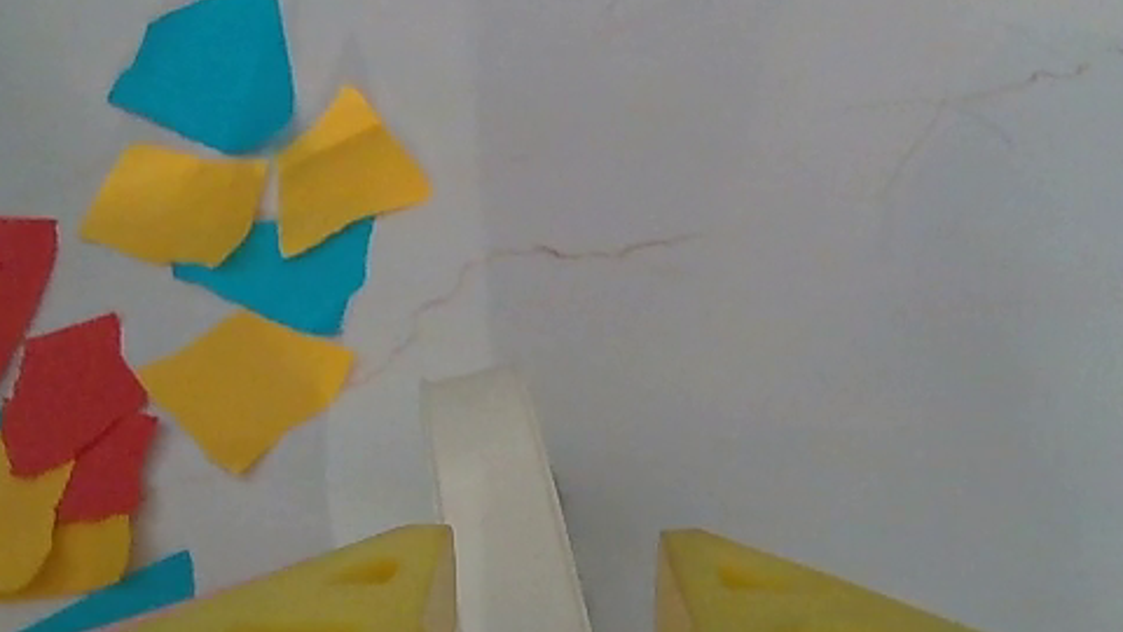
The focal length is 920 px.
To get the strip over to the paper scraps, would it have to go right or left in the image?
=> left
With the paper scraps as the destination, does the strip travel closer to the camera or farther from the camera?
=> farther
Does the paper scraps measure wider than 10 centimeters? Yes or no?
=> no
